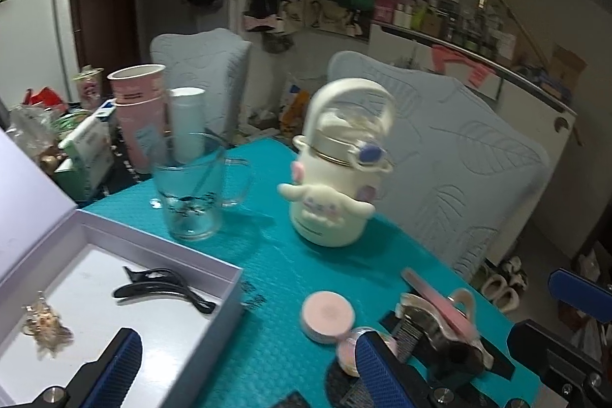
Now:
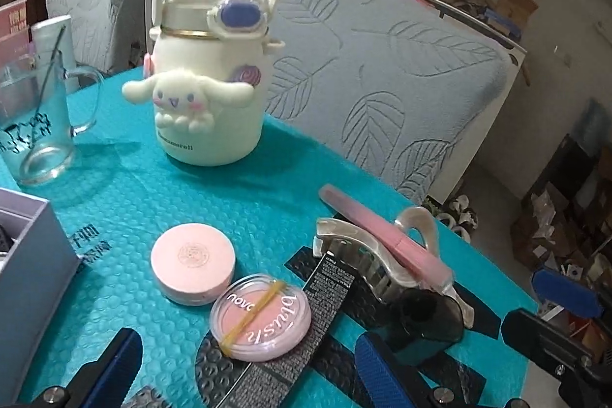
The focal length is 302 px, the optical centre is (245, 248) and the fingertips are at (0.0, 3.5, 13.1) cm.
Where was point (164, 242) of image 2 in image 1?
[311, 303]
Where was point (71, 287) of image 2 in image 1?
[239, 325]
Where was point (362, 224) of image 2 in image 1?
[428, 298]
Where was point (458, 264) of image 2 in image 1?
[488, 327]
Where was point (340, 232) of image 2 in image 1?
[415, 304]
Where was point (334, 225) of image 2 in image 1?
[412, 298]
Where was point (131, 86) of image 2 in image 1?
[286, 188]
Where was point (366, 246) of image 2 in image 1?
[430, 313]
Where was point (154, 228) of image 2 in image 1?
[296, 290]
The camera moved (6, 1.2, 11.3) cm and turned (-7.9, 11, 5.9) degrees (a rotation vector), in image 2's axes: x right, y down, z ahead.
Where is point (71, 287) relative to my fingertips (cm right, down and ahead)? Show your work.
Match in image 1: (239, 325)
Lens distortion: too large to triangulate
Depth ≈ 17.6 cm
Right of the camera ≈ -11.6 cm
Down from the camera ≈ 2.6 cm
From the fingertips = (right, down, depth) − fingertips = (-11.6, 2.6, 17.6) − (0.0, 3.5, 13.1) = (-11.6, -0.9, 4.5) cm
Between the fingers? no
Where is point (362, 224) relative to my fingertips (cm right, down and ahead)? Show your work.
Match in image 1: (428, 298)
Lens distortion: too large to triangulate
Depth ≈ 19.4 cm
Right of the camera ≈ 8.0 cm
Down from the camera ≈ -1.7 cm
From the fingertips = (right, down, depth) − fingertips = (8.0, -1.7, 19.4) − (0.0, 3.5, 13.1) = (8.0, -5.2, 6.3) cm
Between the fingers? no
